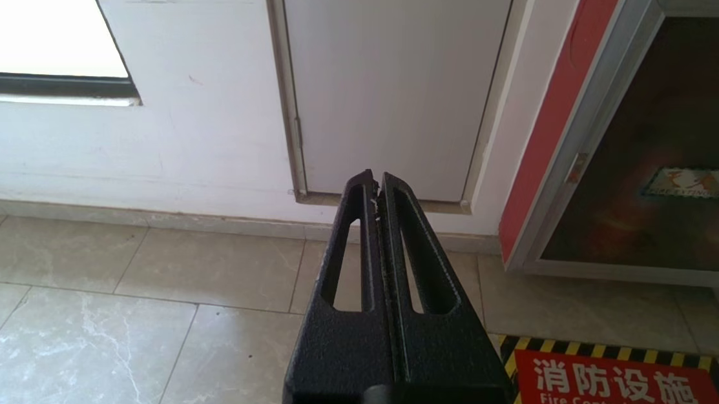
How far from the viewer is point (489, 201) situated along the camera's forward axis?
4.284 ft

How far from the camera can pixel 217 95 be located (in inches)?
43.84

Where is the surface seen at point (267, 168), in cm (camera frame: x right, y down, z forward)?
(-28.4, -10.8, 129.0)

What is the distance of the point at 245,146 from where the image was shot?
123.5 cm

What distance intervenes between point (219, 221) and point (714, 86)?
53.75 inches

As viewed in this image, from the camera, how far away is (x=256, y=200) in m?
1.402

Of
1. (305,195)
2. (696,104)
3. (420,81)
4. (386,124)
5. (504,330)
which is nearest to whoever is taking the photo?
(696,104)

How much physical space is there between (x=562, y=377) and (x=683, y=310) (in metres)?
0.473

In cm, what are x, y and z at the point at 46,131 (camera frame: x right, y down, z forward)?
(-98.2, -22.2, 126.2)

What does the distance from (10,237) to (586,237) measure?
1.954 metres

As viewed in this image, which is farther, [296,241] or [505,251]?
[296,241]

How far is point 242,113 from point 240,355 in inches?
27.61

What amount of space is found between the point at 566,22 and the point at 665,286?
966 millimetres

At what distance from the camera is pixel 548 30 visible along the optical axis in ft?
3.020

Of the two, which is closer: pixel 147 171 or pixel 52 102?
pixel 52 102

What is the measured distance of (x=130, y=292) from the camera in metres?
1.357

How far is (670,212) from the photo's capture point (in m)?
1.028

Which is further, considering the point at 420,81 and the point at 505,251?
the point at 505,251

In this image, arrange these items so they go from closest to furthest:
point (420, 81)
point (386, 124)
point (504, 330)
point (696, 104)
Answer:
point (696, 104)
point (420, 81)
point (386, 124)
point (504, 330)

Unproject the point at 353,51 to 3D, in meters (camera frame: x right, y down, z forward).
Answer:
(-0.014, -0.371, 1.026)

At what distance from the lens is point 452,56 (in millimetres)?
1019

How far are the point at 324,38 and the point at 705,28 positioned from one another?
72.7cm

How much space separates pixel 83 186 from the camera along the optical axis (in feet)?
4.700
